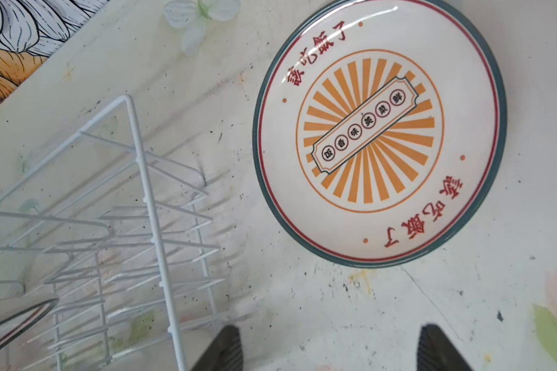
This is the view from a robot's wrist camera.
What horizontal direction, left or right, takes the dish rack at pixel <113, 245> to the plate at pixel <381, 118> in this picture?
right

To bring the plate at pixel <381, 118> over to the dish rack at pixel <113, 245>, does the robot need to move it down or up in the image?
down

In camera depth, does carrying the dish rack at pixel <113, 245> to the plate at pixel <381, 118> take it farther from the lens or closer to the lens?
closer

